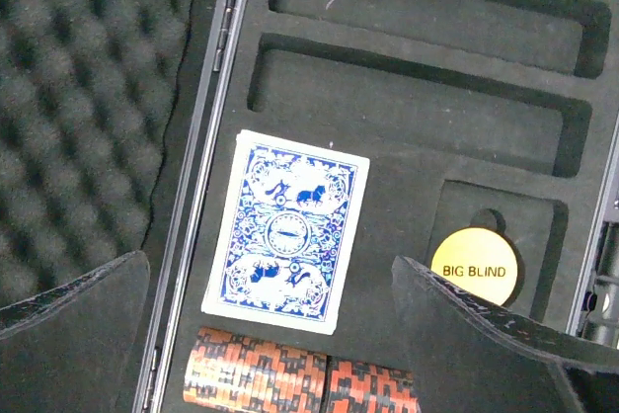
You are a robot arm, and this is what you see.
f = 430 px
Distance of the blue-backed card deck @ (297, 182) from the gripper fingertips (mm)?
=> 71mm
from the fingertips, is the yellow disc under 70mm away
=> no
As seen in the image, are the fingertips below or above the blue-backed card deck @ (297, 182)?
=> below
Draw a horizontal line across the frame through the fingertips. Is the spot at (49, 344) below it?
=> yes
